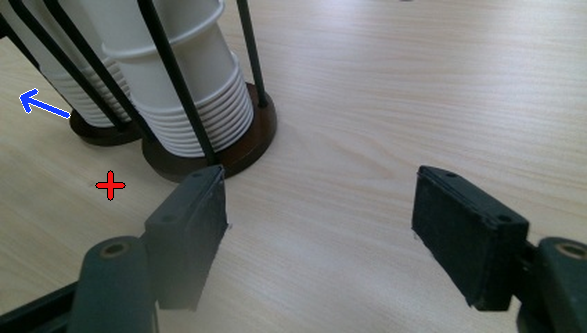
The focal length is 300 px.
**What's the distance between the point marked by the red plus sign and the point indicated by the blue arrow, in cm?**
21.5cm

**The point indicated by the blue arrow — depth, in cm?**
33.4cm

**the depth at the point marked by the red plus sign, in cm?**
22.7cm

